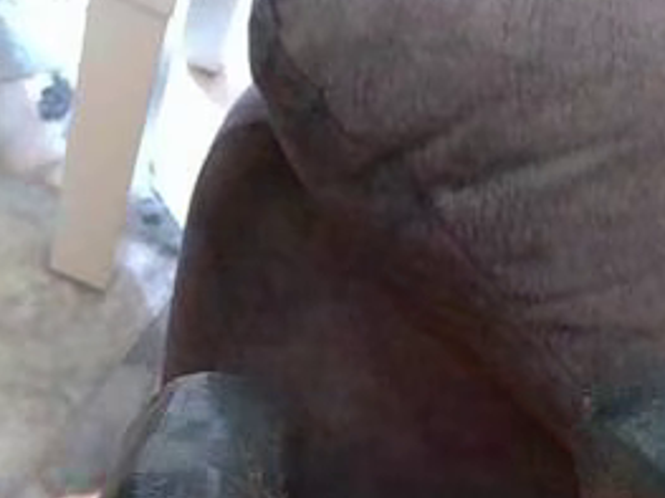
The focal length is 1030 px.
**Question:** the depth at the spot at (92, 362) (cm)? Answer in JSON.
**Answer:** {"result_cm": 78.6}

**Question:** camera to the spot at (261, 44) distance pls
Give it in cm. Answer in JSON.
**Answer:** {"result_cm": 27.1}

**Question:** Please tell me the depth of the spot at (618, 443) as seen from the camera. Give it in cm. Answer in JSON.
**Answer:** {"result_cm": 8.1}

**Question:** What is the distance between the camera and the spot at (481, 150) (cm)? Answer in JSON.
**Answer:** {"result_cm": 24.2}

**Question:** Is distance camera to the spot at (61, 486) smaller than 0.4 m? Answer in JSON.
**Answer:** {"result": false}

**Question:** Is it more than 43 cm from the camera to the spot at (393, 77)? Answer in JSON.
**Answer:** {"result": false}

